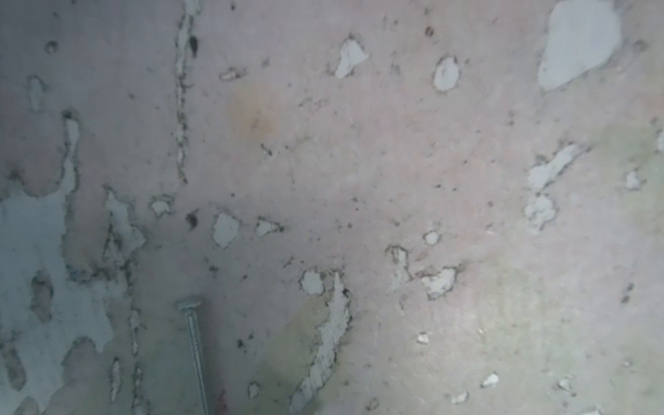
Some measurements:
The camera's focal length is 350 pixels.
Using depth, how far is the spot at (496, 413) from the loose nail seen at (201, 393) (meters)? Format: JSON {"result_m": 0.084}
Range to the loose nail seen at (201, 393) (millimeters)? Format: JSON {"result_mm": 90}
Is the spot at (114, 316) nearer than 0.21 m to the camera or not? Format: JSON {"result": true}
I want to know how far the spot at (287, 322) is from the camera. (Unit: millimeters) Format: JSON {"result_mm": 89}
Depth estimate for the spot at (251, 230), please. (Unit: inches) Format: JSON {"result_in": 3.4}
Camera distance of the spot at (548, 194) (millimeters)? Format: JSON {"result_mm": 90}
